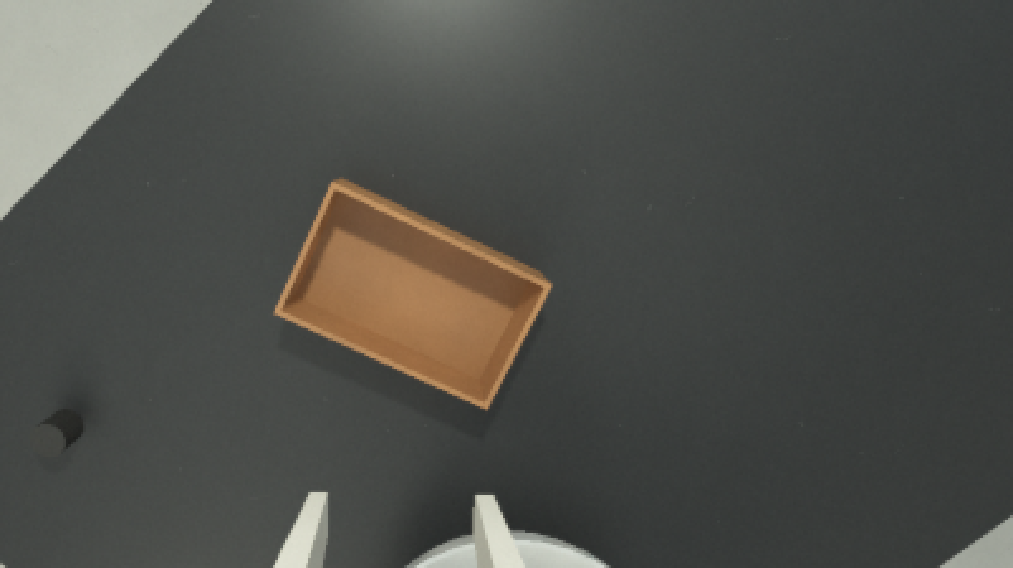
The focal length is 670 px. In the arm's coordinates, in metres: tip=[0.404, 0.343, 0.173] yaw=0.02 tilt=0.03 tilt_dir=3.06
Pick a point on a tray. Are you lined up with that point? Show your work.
Tray: at (413, 294)
Going straight down, the gripper lands at: (416, 275)
Error right in the picture ≈ -0.002 m
Error up in the picture ≈ -0.011 m
Picture right, in the arm's axes = (cos(yaw), sin(yaw)) = (cos(0.02), sin(0.02)) = (1.000, 0.020)
Picture up, in the arm's axes = (-sin(yaw), cos(yaw)) = (-0.020, 1.000)
Move = error right × picture right + error up × picture up = -0.002 × (1.000, 0.020) + (-0.011) × (-0.020, 1.000) = (-0.002, -0.011) m
New position = tip + move = (0.404, 0.343) + (-0.002, -0.011) = (0.402, 0.332) m
Distance to move = √((-0.002)² + (-0.011)²) = 0.011 m
Lined up (within 0.02 m)? 0.011 < 0.02, so yes
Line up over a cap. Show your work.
Cap: at (56, 432)
Going straight down, the gripper lands at: (416, 275)
Error right in the picture ≈ -0.206 m
Error up in the picture ≈ -0.094 m
Picture right, in the arm's axes = (cos(yaw), sin(yaw)) = (cos(0.02), sin(0.02)) = (1.000, 0.020)
Picture up, in the arm's axes = (-sin(yaw), cos(yaw)) = (-0.020, 1.000)
Move = error right × picture right + error up × picture up = -0.206 × (1.000, 0.020) + (-0.094) × (-0.020, 1.000) = (-0.204, -0.098) m
New position = tip + move = (0.404, 0.343) + (-0.204, -0.098) = (0.200, 0.245) m
Distance to move = √((-0.204)² + (-0.098)²) = 0.226 m
Already lined up (within 0.02 m)? 0.226 ≥ 0.02, so no
